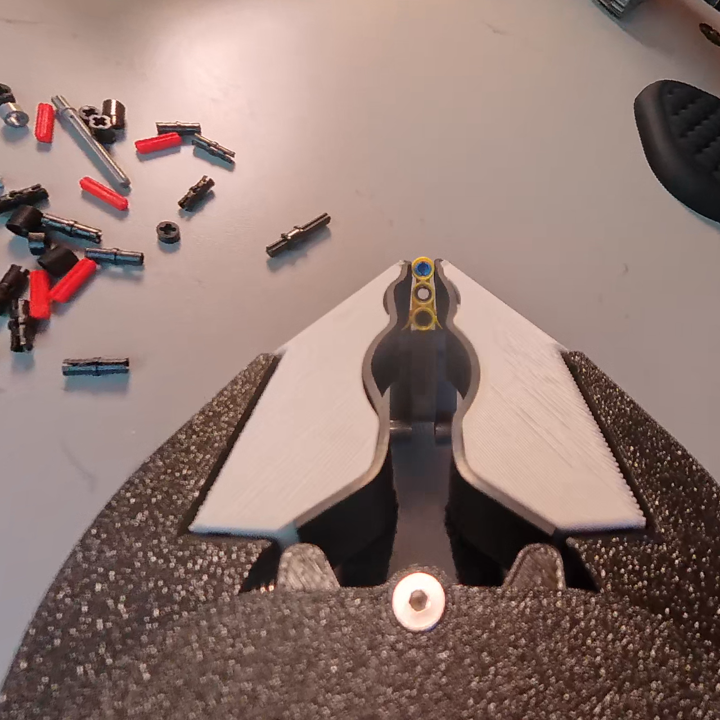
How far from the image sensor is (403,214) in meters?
0.21

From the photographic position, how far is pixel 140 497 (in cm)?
7.6

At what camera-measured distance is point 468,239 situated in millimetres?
211

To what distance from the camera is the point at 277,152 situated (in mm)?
202

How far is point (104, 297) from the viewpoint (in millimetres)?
163

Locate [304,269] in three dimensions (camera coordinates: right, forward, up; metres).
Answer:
(-0.020, 0.184, 0.037)

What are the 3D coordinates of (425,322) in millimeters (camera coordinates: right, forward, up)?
(22, 142, 12)

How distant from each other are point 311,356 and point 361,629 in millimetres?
56

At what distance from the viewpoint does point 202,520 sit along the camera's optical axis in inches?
2.82

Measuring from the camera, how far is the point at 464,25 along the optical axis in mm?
277

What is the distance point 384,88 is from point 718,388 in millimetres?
242

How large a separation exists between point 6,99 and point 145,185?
0.176ft

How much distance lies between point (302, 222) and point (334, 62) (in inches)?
4.26

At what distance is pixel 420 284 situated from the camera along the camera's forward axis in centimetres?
14.1

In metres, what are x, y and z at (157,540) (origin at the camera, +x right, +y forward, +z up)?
(-0.026, 0.070, -0.024)

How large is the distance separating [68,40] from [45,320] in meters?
0.13

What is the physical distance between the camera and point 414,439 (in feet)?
0.56

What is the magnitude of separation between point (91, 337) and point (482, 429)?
13.3 centimetres
